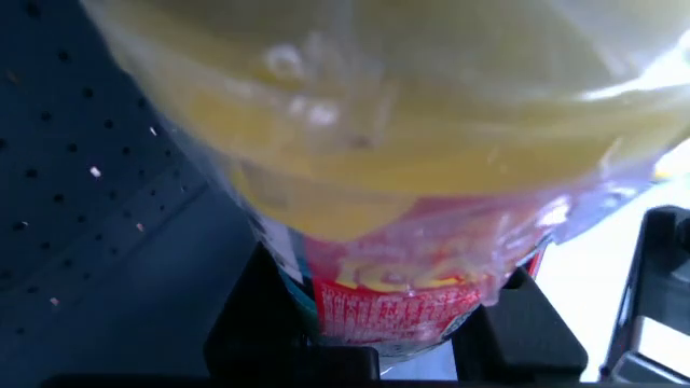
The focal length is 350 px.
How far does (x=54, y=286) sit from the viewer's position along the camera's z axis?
0.24 meters

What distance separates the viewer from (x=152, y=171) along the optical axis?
0.27 meters

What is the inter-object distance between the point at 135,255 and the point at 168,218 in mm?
39

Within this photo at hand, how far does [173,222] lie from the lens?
0.999 ft

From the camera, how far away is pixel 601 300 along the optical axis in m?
0.47

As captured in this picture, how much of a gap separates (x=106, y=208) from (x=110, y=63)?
10.1 cm

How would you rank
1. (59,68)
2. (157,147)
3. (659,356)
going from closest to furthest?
1. (59,68)
2. (157,147)
3. (659,356)

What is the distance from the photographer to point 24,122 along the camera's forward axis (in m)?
0.18

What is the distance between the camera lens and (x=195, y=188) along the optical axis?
1.029ft

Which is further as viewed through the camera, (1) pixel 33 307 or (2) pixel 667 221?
(2) pixel 667 221

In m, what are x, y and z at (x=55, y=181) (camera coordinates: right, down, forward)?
(-0.172, -0.010, 0.207)

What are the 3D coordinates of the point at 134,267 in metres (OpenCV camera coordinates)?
(-0.171, 0.056, 0.284)

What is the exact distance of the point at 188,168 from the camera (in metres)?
0.30

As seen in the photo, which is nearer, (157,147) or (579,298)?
(157,147)

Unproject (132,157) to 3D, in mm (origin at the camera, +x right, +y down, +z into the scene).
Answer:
(-149, -29, 245)

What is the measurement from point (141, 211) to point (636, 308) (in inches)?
22.27

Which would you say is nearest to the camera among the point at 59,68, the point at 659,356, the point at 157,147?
the point at 59,68

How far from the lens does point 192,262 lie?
0.30 metres

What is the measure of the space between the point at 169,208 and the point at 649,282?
0.58 meters

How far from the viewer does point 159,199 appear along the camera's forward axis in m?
0.28

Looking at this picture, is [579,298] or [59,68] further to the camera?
[579,298]

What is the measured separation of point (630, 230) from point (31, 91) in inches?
27.65

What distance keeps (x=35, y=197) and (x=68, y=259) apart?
0.06 meters
